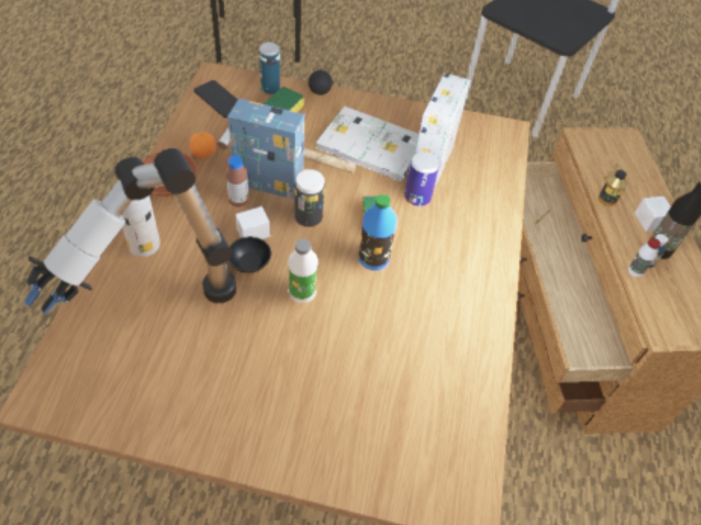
Between the book at column 370, row 142 and the surface at column 103, row 374, which is nearer the lens?
Answer:
the surface at column 103, row 374
The can at column 270, row 68 vs the bottle at column 377, row 235: is the first one nearer the camera? Return a boolean.
Answer:
false
Estimate the camera's range to the box at column 268, row 146. Give it in metres.
Answer:
1.48 metres
Which lies at a shorter distance from the camera: the surface at column 18, row 264 or the surface at column 462, row 91?
Answer:
the surface at column 462, row 91
5 metres: is the surface at column 615, row 495 farther than that from the camera? Return a boolean.
Answer:
false
